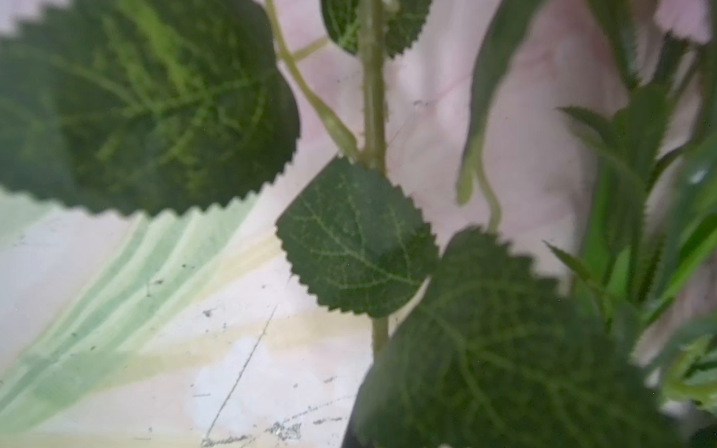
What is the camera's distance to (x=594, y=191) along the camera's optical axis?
0.368 ft

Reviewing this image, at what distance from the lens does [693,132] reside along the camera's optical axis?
0.08 m

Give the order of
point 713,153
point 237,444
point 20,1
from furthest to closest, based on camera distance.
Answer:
point 237,444
point 20,1
point 713,153

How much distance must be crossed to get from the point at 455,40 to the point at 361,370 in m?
0.11

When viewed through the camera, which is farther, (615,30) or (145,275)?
(145,275)

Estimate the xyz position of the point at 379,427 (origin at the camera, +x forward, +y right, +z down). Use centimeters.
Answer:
(5.8, 0.4, 3.1)

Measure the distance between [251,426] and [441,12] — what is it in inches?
5.82

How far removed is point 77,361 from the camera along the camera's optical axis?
12.0 centimetres

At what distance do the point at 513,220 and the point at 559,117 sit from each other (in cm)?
3.6

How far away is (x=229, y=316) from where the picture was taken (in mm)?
120

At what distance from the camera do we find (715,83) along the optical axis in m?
0.07

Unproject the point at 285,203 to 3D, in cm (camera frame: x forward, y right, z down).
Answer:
(11.1, -2.3, -0.7)

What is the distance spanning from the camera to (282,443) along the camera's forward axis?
0.13m

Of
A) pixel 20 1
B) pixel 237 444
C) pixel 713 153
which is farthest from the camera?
pixel 237 444

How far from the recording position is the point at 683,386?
0.390 feet

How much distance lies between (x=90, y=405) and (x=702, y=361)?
0.23 m

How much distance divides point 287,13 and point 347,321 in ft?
0.31

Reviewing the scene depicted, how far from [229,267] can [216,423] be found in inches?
2.23

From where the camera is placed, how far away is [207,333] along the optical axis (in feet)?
0.40

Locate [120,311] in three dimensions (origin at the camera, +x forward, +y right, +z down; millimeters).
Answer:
(117, -76, 26)

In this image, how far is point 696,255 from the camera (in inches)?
4.14

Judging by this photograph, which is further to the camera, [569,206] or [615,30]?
[569,206]

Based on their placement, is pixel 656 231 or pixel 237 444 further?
pixel 237 444
